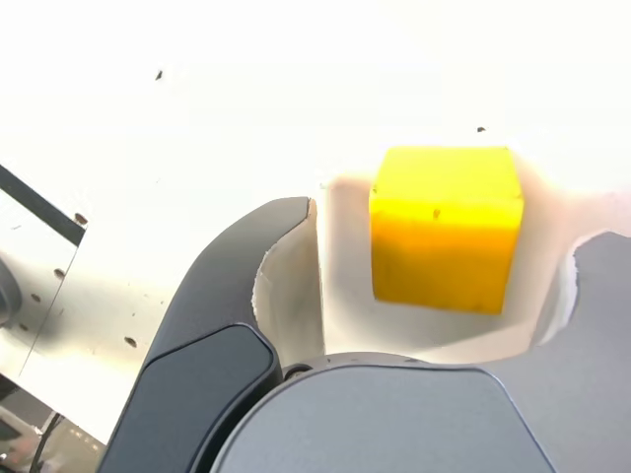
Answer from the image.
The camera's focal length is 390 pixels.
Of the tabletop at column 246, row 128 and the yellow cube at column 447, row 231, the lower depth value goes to the yellow cube.
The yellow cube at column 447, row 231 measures 4 centimetres across.
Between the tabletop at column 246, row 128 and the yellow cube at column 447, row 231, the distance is 9 centimetres.
